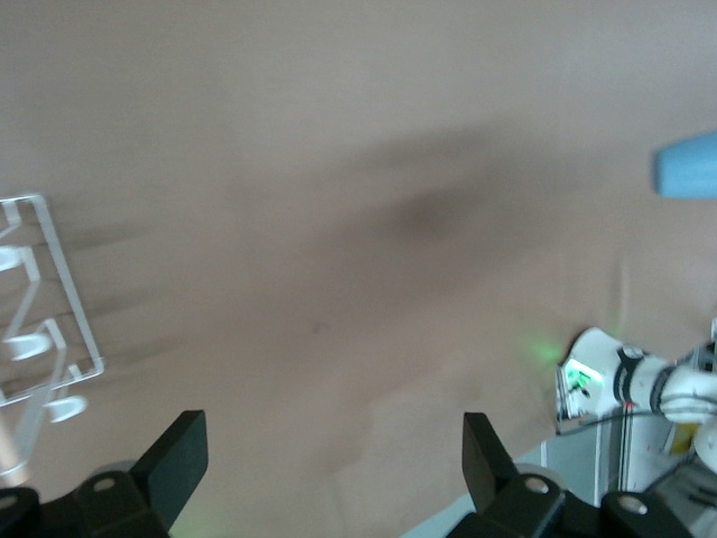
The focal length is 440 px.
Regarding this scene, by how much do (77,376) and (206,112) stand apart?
37.0cm

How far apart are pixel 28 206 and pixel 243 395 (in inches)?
14.55

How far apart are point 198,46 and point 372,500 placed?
814 mm

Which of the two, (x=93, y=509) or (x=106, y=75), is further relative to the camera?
(x=106, y=75)

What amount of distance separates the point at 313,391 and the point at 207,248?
294 millimetres

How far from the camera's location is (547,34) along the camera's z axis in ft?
2.602

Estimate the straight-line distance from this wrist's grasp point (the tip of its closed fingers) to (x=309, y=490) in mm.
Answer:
681

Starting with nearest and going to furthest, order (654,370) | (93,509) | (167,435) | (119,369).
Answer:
(93,509) → (167,435) → (119,369) → (654,370)

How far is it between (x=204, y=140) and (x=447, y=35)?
424 millimetres

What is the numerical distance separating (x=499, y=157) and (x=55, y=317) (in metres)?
0.734

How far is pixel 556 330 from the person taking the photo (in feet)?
3.267

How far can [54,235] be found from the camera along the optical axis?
49.9 centimetres

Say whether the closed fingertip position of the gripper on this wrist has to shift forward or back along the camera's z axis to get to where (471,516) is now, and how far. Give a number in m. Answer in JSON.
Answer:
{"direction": "back", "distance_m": 0.075}

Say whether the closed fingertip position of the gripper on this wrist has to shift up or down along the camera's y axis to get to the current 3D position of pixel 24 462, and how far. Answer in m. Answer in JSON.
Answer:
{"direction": "down", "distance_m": 0.106}

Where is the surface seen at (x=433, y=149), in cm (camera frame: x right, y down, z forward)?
(11.9, -20.8, 72.8)

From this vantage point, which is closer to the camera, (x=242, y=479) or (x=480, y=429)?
(x=480, y=429)

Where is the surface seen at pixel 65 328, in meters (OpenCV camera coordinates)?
(-0.362, 0.067, 0.525)

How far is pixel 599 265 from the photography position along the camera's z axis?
3.353ft

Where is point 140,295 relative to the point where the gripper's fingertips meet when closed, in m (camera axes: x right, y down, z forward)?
(-0.277, -0.034, 0.396)

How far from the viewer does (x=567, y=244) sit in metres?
0.949

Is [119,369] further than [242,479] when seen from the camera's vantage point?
No

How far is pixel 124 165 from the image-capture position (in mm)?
520

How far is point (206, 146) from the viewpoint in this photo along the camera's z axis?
560mm

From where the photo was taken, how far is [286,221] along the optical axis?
0.633 m

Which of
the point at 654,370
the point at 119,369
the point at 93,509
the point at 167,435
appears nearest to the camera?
the point at 93,509

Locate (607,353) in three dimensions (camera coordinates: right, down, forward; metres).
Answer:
(0.557, 0.181, 0.976)

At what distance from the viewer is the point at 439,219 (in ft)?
2.514
